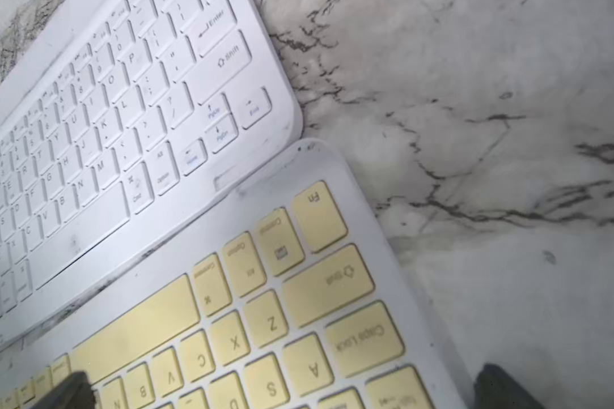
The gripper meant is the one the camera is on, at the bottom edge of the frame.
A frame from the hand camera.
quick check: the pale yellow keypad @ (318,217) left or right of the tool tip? right
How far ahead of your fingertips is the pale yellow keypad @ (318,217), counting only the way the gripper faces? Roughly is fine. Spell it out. five centimetres
